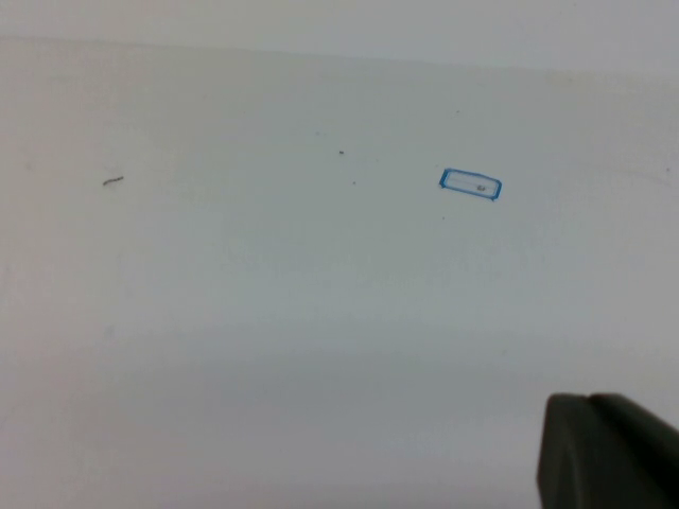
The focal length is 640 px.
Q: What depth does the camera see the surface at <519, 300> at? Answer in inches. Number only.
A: 13.7
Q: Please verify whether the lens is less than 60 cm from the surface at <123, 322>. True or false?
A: true
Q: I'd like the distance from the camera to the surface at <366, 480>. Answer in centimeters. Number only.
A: 26.4
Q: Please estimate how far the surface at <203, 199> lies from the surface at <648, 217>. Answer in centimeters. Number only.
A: 27.9
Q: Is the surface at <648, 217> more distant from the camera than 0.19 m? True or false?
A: true
